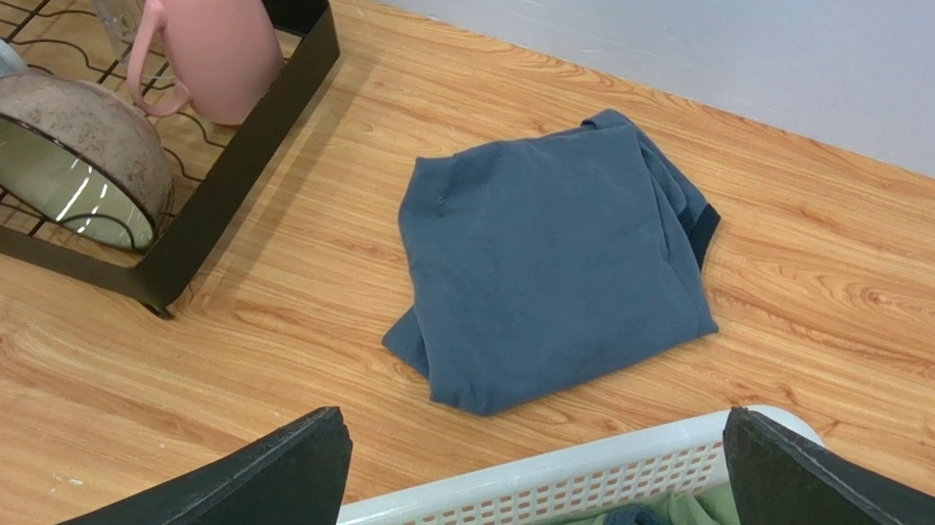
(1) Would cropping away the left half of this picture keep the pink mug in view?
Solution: No.
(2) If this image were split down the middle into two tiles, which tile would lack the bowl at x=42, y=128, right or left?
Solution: Right.
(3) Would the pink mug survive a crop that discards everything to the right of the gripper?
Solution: Yes.
